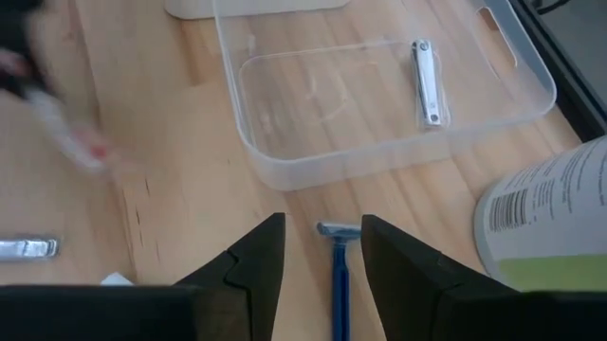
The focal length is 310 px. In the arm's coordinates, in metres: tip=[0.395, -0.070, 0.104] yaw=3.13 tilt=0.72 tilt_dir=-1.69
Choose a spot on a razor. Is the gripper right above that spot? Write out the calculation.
Razor: at (339, 270)
Spot straight below the gripper: (300, 255)
Gap right in the picture ≈ 0.026 m
Gap up in the picture ≈ -0.010 m
Picture right, in the arm's axes = (cos(yaw), sin(yaw)) = (cos(3.13), sin(3.13)) = (-1.000, 0.012)
Picture up, in the arm's axes = (-sin(yaw), cos(yaw)) = (-0.012, -1.000)
Move = gap right * picture right + gap up * picture up = 0.026 * (-1.000, 0.012) + (-0.010) * (-0.012, -1.000) = (-0.026, 0.010) m
Goal = tip + move = (0.395, -0.070) + (-0.026, 0.010) = (0.369, -0.060) m
Length of the move = sqrt((-0.026)^2 + 0.010^2) = 0.028 m
Lined up (within 0.02 m)? 0.028 >= 0.02, so no
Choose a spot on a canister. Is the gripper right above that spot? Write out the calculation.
Canister: at (550, 218)
Spot straight below the gripper: (300, 255)
Gap right in the picture ≈ 0.129 m
Gap up in the picture ≈ 0.014 m
Picture right, in the arm's axes = (cos(yaw), sin(yaw)) = (cos(3.13), sin(3.13)) = (-1.000, 0.012)
Picture up, in the arm's axes = (-sin(yaw), cos(yaw)) = (-0.012, -1.000)
Move = gap right * picture right + gap up * picture up = 0.129 * (-1.000, 0.012) + 0.014 * (-0.012, -1.000) = (-0.129, -0.012) m
Goal = tip + move = (0.395, -0.070) + (-0.129, -0.012) = (0.266, -0.082) m
Length of the move = sqrt((-0.129)^2 + (-0.012)^2) = 0.130 m
Lined up (within 0.02 m)? 0.130 >= 0.02, so no
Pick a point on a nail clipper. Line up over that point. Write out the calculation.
Nail clipper: at (424, 81)
Spot straight below the gripper: (300, 255)
Gap right in the picture ≈ 0.105 m
Gap up in the picture ≈ 0.146 m
Picture right, in the arm's axes = (cos(yaw), sin(yaw)) = (cos(3.13), sin(3.13)) = (-1.000, 0.012)
Picture up, in the arm's axes = (-sin(yaw), cos(yaw)) = (-0.012, -1.000)
Move = gap right * picture right + gap up * picture up = 0.105 * (-1.000, 0.012) + 0.146 * (-0.012, -1.000) = (-0.107, -0.145) m
Goal = tip + move = (0.395, -0.070) + (-0.107, -0.145) = (0.288, -0.215) m
Length of the move = sqrt((-0.107)^2 + (-0.145)^2) = 0.180 m
Lined up to begin with (within 0.02 m)? 0.180 >= 0.02, so no
